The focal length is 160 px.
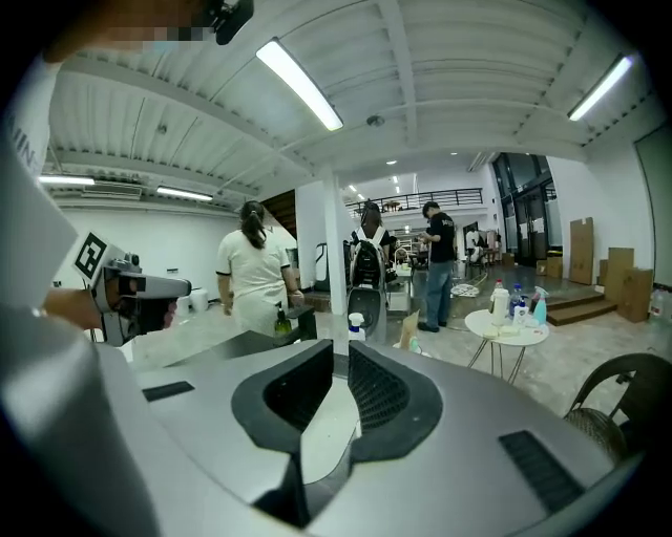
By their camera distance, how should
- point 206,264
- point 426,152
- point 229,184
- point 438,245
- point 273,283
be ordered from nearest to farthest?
point 273,283
point 438,245
point 426,152
point 229,184
point 206,264

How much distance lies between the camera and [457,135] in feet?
5.435

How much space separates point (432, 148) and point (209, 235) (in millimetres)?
5432

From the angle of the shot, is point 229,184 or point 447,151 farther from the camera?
point 229,184

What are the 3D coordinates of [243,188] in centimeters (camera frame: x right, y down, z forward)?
(-219.0, -175.4, 316.1)

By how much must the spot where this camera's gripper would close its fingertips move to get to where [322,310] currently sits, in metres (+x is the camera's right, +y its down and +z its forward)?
(-0.274, 0.847, 2.835)

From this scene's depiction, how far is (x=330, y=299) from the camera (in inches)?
113.56

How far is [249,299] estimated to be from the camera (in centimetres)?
88.5

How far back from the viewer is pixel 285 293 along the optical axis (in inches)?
43.09

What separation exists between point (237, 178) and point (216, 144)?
119.5 cm

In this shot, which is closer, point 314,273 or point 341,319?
point 341,319

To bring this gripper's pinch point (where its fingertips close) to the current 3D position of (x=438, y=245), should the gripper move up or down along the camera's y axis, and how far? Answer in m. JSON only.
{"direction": "up", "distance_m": 0.272}

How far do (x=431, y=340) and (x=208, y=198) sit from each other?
180.82 inches

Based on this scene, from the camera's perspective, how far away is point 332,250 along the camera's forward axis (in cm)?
270.5

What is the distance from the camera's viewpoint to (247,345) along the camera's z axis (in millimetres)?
559

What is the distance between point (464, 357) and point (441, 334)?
1.628ft

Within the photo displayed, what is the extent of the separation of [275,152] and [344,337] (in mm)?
2793

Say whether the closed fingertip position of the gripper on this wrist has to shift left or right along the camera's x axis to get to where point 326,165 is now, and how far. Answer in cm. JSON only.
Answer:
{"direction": "left", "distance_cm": 20.8}

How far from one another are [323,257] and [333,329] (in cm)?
157.6

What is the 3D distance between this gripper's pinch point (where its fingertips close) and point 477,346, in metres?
2.156

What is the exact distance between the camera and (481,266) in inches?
120.61

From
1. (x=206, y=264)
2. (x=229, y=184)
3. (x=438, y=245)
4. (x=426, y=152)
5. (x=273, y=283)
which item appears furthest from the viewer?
(x=206, y=264)

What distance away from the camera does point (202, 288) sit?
3.479 metres

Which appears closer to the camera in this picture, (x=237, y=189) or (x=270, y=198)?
(x=237, y=189)

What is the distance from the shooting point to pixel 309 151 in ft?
7.696

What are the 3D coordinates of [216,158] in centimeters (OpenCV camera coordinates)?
(-202.9, -176.7, 199.3)

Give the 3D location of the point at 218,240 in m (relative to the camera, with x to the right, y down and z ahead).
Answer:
(-3.456, -0.675, 3.976)
